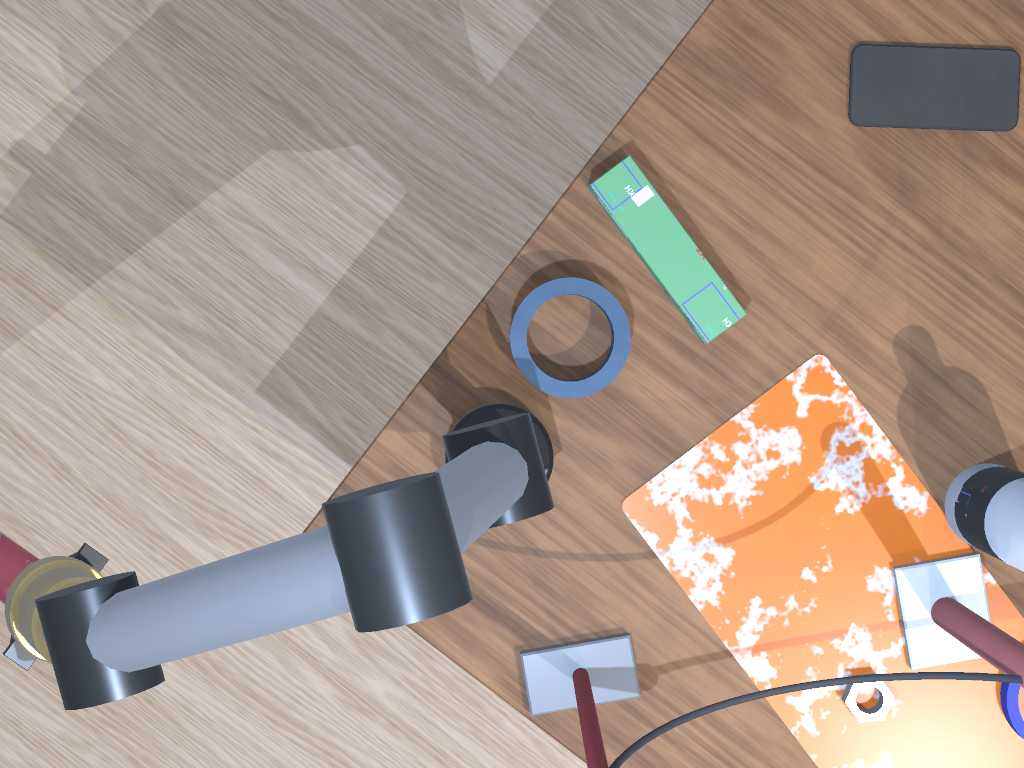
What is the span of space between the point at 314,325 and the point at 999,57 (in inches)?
46.22

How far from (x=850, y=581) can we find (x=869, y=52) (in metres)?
0.469

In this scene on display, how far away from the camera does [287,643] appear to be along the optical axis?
270.1cm

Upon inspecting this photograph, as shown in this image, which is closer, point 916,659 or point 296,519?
point 916,659

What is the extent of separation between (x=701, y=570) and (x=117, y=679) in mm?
608

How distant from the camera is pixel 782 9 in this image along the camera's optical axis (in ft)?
5.808

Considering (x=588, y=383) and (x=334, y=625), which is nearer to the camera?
(x=588, y=383)

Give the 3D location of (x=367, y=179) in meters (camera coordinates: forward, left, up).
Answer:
(2.679, 0.194, 0.274)

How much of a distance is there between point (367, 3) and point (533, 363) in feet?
3.540

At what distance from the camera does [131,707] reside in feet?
8.873

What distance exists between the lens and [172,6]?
8.763ft

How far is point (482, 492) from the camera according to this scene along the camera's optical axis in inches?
53.87

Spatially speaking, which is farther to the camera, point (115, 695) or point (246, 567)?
point (115, 695)

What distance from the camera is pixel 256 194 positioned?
268.0cm

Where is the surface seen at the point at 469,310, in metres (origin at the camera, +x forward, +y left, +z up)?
(2.685, 0.057, 0.099)

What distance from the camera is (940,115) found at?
1765mm

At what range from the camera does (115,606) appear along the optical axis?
135.0 cm
